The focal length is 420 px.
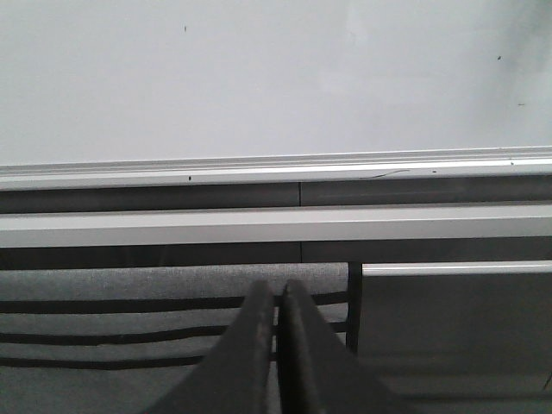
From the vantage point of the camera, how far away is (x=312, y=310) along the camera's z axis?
3.70 inches

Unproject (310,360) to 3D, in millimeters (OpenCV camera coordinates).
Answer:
(6, 30, 76)

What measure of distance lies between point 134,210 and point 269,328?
25.9 centimetres

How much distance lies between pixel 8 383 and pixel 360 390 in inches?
19.53

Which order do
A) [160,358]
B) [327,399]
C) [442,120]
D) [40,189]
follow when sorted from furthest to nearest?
[160,358] → [40,189] → [442,120] → [327,399]

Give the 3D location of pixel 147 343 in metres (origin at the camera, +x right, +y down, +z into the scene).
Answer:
(-0.117, 0.140, 0.388)

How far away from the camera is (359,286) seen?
356 millimetres

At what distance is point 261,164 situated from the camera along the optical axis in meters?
0.288

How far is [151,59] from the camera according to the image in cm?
24.9

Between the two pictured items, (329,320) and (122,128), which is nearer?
(122,128)

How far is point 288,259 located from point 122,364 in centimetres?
19.9

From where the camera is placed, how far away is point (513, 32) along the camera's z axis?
236 millimetres

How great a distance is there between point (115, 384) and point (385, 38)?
16.03 inches

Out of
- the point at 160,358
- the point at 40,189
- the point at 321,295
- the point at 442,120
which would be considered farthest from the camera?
the point at 160,358

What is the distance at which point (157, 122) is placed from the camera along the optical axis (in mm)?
271

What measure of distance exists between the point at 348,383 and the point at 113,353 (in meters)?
0.383

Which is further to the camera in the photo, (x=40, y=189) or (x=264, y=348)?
(x=40, y=189)

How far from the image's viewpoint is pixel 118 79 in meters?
0.256

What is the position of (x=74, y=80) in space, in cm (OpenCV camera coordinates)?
(-12.1, -6.5, 25.7)

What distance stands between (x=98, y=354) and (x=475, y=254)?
0.343m

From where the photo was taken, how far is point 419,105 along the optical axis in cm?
26.2

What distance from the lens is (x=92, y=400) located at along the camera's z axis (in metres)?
0.452

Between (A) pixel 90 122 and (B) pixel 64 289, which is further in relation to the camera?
(B) pixel 64 289
